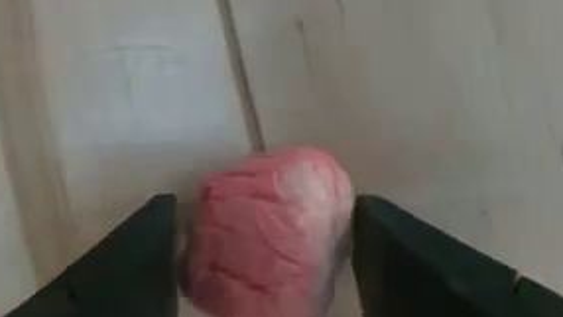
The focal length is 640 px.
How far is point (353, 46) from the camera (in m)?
0.11
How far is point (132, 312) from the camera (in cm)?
6.9
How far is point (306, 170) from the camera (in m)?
0.10
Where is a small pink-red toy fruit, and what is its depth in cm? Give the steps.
Position in the image: (266, 245)
Opposite edges: (191, 214), (344, 265)
Size in the image = √((344 - 191)² + (265 - 214)²) = 161 px
Actual size ≈ 2.5 cm
Depth = focal length × actual size / size in the image = 640 × 2.5 / 161 = 9.9 cm
